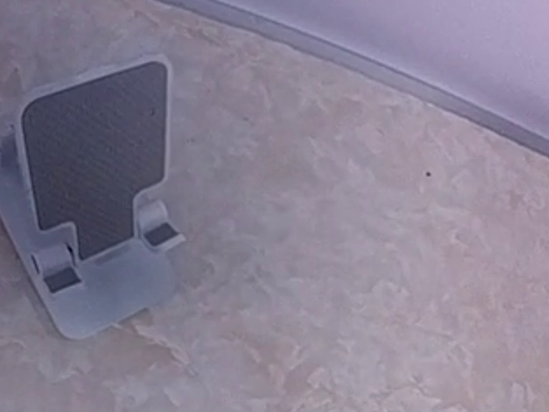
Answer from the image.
[request] Given 53 cm, is the spot at <231, 269> nearer the camera than that? (Y/N)
[reply] Y
[request] how far between the spot at <383, 339> and the spot at <226, 208>
Reply in plain English.
[reply] The vector from the spot at <383, 339> to the spot at <226, 208> has a length of 11.9 cm.
[request] Out of the spot at <471, 48> and the spot at <383, 339>, which one is the farther away? Reply in plain English.
[reply] Between the spot at <383, 339> and the spot at <471, 48>, the one that lies farther from the camera is the spot at <471, 48>.
